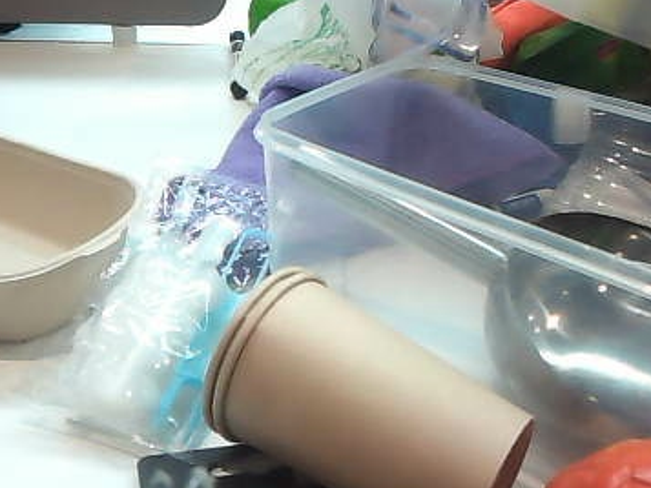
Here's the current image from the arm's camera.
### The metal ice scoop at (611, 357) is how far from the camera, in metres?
The depth is 0.29 metres.

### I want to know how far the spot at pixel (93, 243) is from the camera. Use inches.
Its depth is about 15 inches.

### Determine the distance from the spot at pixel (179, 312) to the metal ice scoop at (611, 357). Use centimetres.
Roughly 17 centimetres in a straight line.

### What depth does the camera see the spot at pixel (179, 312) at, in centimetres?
Roughly 36 centimetres.

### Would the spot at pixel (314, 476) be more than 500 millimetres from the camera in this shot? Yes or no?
No.

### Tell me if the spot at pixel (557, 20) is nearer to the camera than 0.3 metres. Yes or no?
No.

